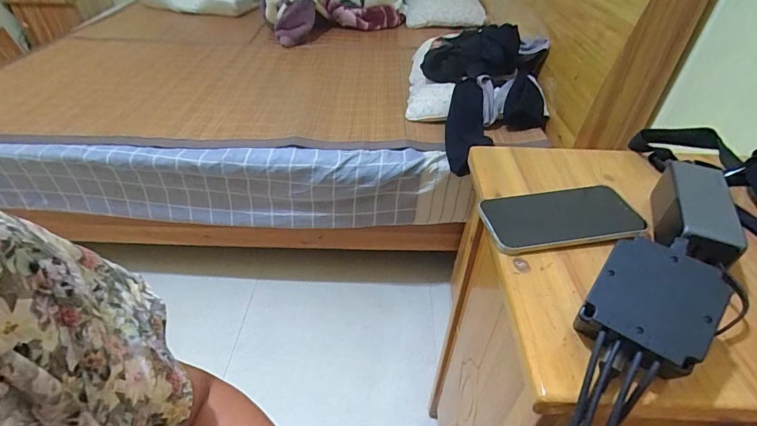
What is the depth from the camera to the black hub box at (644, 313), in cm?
29.6
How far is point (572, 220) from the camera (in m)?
0.41
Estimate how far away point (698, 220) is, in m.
0.36
